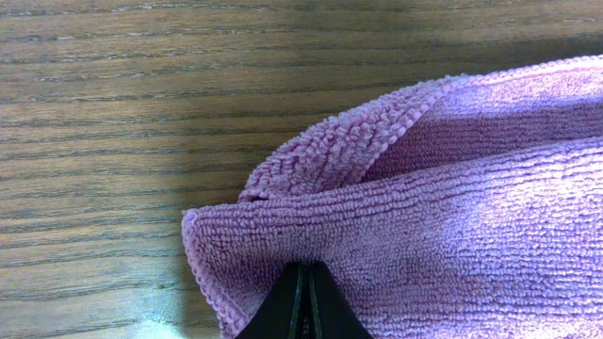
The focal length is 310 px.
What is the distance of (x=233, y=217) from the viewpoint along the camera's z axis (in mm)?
80

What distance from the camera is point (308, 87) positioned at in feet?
0.317

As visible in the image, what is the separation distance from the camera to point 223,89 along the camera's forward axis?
9.4 cm

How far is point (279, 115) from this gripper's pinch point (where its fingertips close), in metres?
0.051

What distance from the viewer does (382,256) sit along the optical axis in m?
0.087

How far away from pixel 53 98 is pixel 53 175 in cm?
2.3

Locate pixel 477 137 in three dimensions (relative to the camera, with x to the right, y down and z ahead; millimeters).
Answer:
(52, -10, 92)

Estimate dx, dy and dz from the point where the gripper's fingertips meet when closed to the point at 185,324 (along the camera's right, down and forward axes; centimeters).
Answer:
(-3.8, 1.6, 0.3)

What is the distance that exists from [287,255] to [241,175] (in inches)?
1.16

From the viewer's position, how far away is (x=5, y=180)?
0.091 m

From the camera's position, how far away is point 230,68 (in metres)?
0.094

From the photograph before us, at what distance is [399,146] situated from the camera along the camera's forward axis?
0.297ft

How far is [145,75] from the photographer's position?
9.3 cm

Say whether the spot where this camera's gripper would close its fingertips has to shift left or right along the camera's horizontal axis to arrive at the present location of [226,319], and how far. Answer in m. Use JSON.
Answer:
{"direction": "left", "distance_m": 0.020}

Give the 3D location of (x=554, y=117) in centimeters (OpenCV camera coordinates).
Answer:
(7.7, -1.6, 9.4)

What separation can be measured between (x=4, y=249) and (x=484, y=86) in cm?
15.3

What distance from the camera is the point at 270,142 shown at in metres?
0.097

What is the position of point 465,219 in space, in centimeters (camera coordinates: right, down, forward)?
(4.6, 1.4, 8.7)

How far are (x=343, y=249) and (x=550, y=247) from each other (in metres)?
0.063

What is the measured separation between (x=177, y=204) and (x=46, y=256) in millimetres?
43
